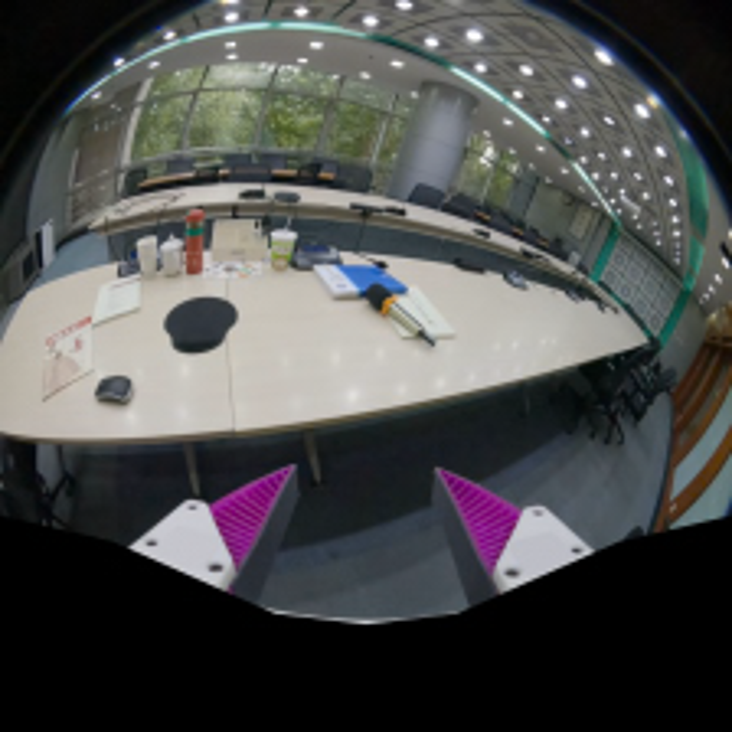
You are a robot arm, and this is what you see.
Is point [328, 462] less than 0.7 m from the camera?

no

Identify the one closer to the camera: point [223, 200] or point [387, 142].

point [223, 200]

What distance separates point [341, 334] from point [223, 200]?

1.66 m

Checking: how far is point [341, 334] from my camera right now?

0.76 m

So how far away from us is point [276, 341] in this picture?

0.68 m

